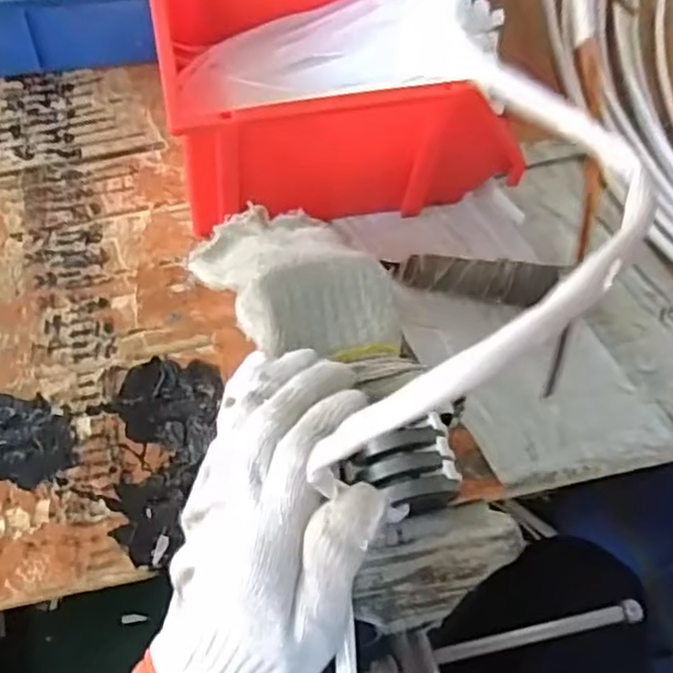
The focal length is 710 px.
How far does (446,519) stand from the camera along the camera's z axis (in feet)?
1.114

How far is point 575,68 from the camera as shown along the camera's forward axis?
2.300 ft

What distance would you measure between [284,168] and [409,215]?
115 millimetres

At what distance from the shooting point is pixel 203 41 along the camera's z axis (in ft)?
1.919

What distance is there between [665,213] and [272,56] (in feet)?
1.039

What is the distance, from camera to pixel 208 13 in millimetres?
570

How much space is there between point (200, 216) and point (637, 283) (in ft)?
1.079

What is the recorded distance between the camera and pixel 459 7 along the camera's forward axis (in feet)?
1.875

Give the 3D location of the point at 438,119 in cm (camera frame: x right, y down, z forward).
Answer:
(5.9, -13.2, 51.9)

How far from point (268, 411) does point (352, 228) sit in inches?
11.25

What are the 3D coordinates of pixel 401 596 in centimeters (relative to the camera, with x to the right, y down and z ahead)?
(3.0, 12.4, 32.9)

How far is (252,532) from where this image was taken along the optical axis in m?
0.285

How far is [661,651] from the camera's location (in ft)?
3.443

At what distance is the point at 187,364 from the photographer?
509mm

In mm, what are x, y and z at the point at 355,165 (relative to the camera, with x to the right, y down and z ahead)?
(7, -111, 536)

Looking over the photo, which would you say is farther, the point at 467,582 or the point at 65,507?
the point at 65,507

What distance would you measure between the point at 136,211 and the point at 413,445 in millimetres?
350

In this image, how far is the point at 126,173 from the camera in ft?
1.950

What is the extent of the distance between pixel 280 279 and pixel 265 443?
12.4 centimetres
